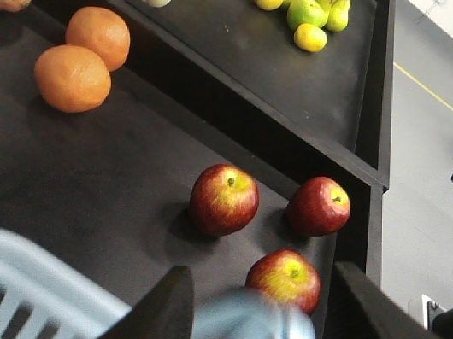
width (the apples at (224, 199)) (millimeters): 73
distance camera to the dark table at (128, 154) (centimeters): 51.3
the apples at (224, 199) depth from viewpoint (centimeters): 44.6
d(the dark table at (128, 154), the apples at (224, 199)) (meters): 0.150
